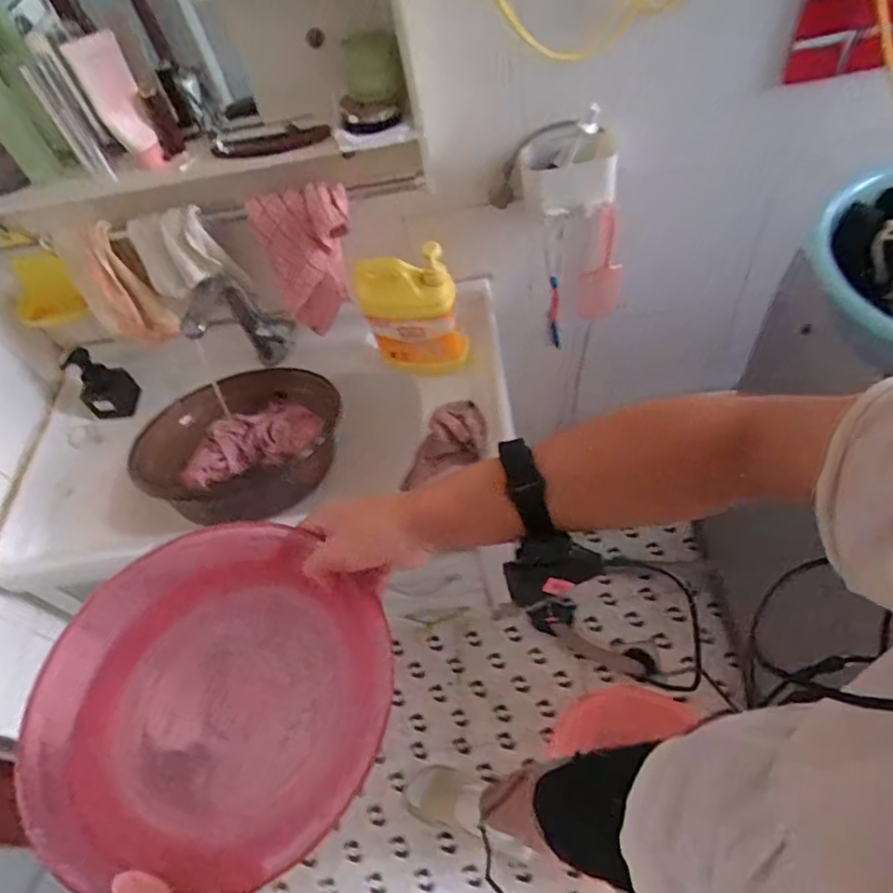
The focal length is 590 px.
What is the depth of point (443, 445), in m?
0.902
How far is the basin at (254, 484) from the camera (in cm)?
96.6
